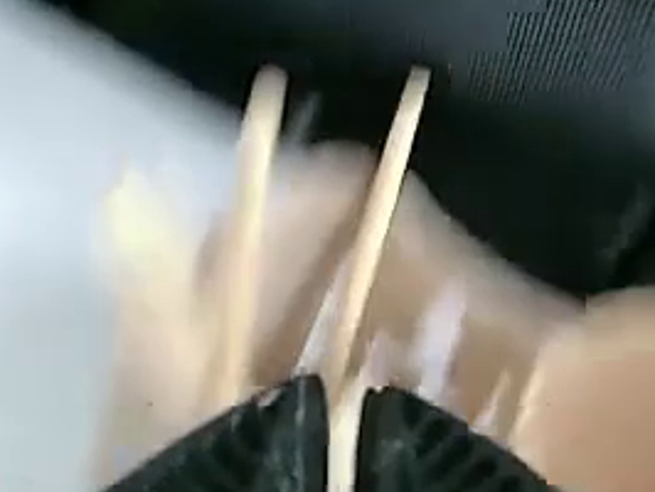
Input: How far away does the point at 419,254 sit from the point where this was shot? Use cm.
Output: 24.7
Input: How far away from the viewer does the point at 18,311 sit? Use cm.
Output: 39.6
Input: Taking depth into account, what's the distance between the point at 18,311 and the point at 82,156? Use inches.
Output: 3.6
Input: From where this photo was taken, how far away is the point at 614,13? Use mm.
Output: 424
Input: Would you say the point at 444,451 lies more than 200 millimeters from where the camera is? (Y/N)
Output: N.
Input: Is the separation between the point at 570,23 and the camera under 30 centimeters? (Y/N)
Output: N.
